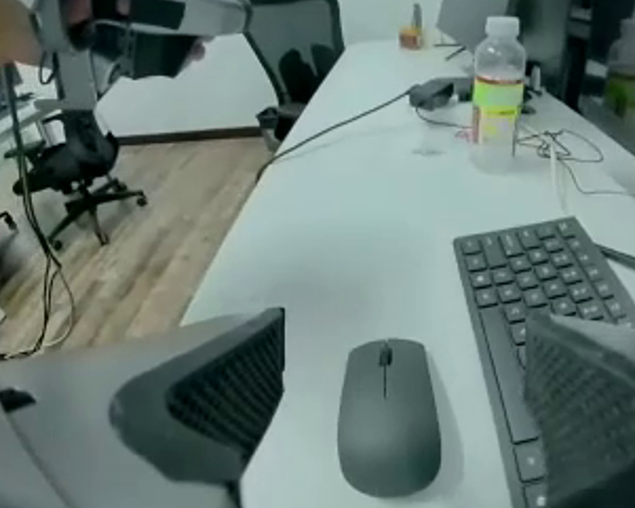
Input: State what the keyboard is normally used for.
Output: Typing on a computer
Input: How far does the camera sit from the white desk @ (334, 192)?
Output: 16.5 inches
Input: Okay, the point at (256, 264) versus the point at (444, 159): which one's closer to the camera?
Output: The point at (256, 264)
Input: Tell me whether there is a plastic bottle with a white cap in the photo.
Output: Yes, a clear plastic bottle with a white cap is standing on the desk.
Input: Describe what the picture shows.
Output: A gripper's two dark ridged fingers reach over a white desk with a computer mouse, a keyboard, a bottle and some cables, with office chairs on a wooden floor beyond.
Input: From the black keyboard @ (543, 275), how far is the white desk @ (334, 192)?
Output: 10.7 inches
